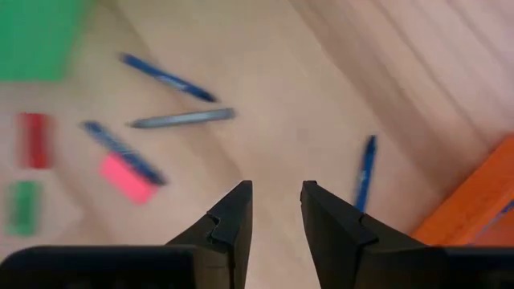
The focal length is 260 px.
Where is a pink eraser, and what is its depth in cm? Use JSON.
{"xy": [127, 178], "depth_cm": 22.1}
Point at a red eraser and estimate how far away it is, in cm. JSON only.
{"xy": [34, 140], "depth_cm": 22.9}
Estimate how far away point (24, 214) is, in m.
0.234
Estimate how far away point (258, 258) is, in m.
0.212
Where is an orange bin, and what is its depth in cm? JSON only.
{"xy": [474, 200], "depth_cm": 16.0}
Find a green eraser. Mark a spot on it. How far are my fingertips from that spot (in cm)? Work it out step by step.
Where the fingertips would meet: at (280, 191), depth ≈ 10.9 cm
Green eraser: at (23, 206), depth ≈ 23.4 cm
Ahead = object depth - fingertip depth = 23.4 - 10.9 = 12.5 cm
Right of the fingertips ≈ -22.0 cm
Down from the fingertips ≈ 3.6 cm
Total distance = √(ahead² + right² + down²) = √(12.5² + (-22.0)² + 3.6²) = 25.6 cm
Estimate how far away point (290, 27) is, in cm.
20.3
